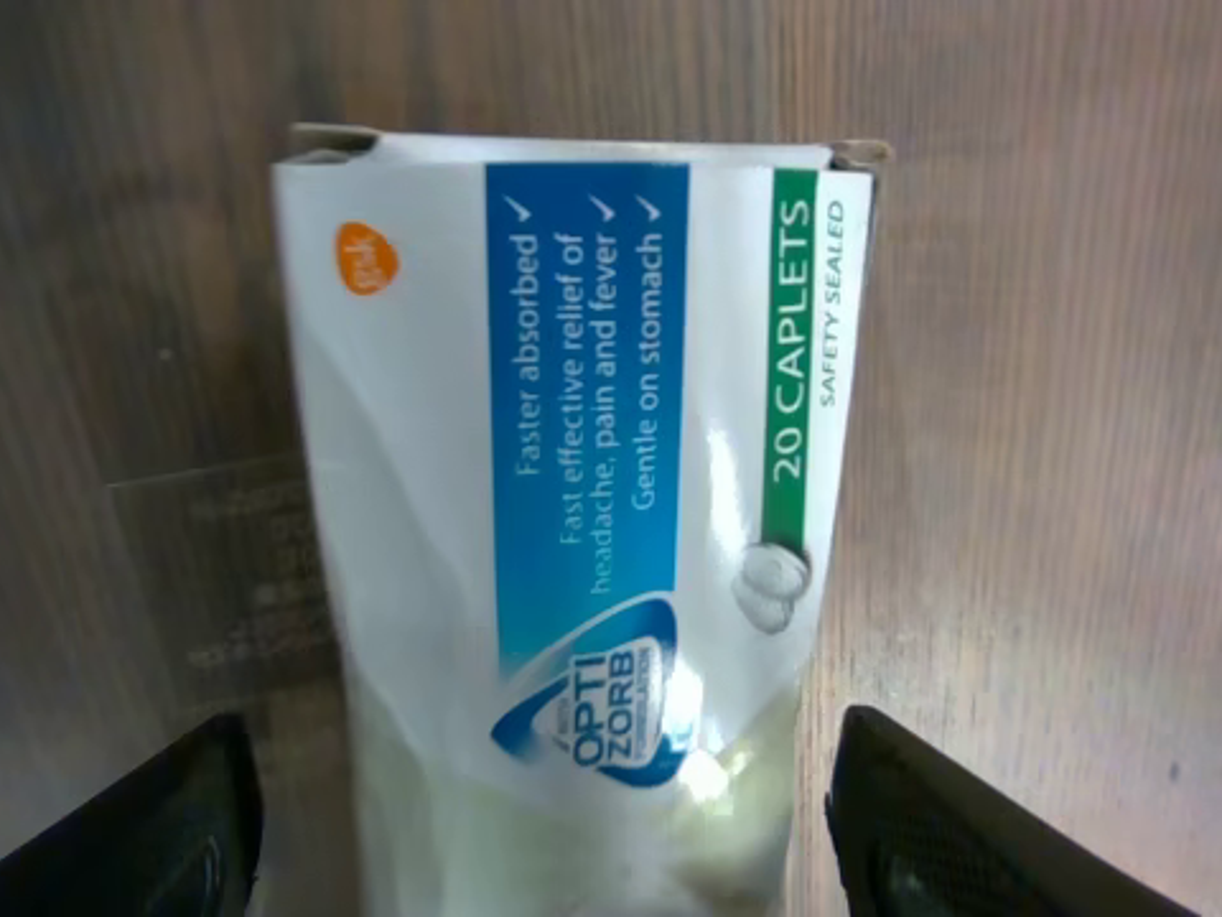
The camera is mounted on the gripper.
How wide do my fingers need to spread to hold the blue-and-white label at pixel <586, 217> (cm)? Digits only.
1.4
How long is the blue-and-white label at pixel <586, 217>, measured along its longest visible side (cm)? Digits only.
4.7
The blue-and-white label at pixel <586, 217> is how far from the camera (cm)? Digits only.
5.6
